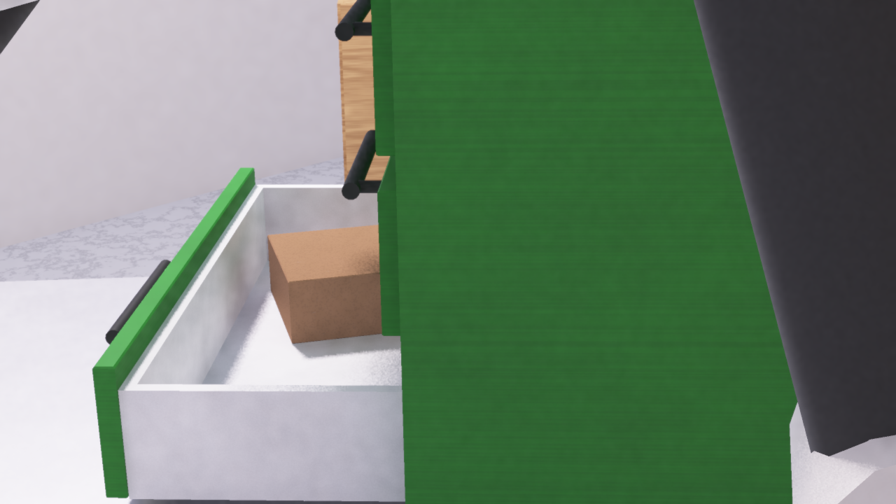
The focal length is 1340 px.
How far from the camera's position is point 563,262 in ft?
2.12

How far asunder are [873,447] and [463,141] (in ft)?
1.04

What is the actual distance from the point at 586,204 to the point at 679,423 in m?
0.12

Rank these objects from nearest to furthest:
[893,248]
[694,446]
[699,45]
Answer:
[893,248]
[699,45]
[694,446]

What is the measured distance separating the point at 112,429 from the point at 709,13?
1.538ft

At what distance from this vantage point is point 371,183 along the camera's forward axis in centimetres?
80.9

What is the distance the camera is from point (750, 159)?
0.35 metres

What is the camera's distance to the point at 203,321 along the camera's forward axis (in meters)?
0.87

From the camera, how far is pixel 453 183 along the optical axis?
25.10 inches

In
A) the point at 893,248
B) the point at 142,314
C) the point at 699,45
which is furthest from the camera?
the point at 142,314

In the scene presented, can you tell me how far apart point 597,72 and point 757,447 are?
20.9cm

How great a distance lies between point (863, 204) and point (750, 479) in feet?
1.23

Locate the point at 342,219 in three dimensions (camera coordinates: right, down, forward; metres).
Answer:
(-0.085, -0.026, 1.080)

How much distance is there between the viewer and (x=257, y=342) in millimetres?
928

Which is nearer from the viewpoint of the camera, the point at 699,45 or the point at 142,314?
the point at 699,45

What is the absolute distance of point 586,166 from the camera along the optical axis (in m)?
0.63

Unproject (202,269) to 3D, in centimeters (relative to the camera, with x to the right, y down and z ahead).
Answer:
(-16.2, 1.2, 88.8)

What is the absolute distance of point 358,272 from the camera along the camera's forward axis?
3.035ft

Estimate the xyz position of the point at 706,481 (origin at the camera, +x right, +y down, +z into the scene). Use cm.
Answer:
(13.2, 11.7, 68.2)

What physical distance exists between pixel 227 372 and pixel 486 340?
0.27 metres

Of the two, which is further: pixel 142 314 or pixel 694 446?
pixel 142 314

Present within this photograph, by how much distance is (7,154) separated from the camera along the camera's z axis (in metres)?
3.89

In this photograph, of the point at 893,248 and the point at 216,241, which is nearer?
the point at 893,248
